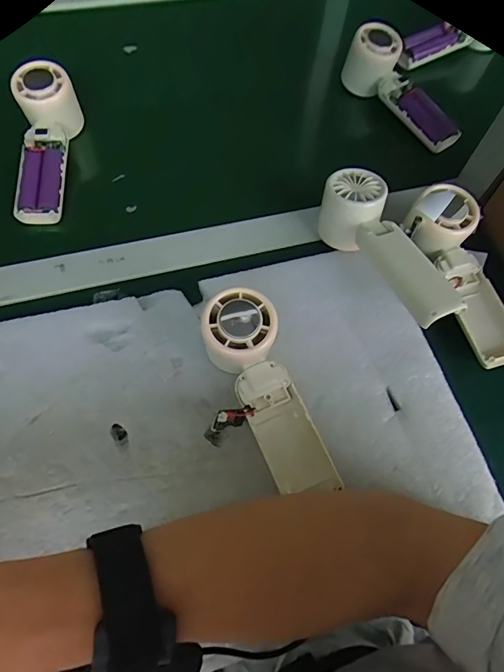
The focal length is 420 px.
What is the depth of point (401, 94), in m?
0.469
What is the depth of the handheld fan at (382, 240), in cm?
36.4
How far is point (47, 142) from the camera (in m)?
0.407
